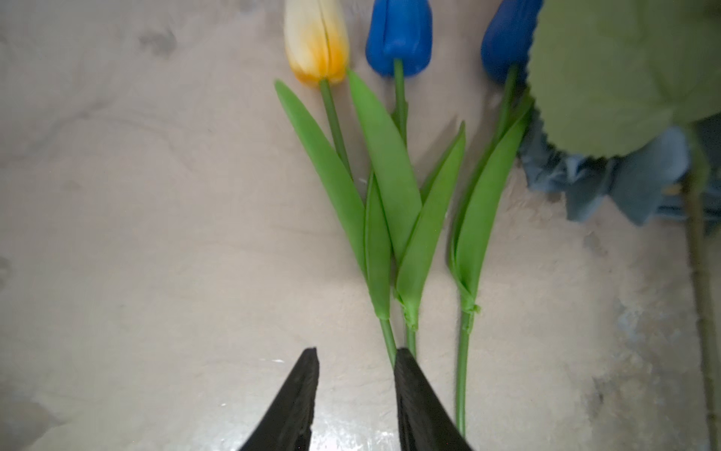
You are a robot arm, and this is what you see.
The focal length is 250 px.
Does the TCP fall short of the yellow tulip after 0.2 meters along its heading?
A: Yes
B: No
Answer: B
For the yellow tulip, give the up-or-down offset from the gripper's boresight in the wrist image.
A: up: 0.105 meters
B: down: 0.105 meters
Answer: A
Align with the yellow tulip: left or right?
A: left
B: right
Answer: A
